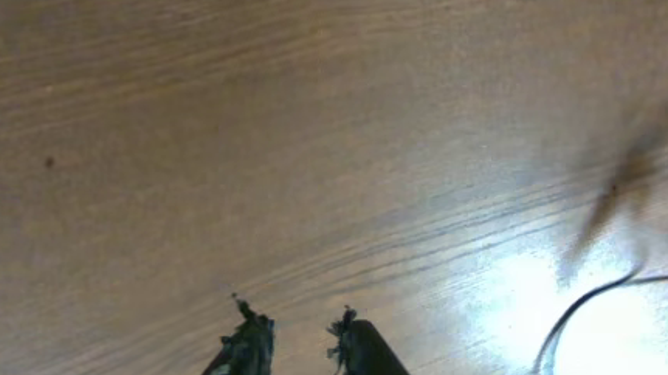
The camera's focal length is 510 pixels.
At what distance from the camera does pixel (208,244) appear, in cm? 32.7 cm
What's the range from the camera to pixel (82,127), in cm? 30.0 cm
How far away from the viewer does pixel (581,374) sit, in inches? 16.4 in
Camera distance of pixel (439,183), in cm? 36.9 cm
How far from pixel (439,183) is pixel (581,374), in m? 0.204 m
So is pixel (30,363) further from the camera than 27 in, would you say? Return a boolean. false
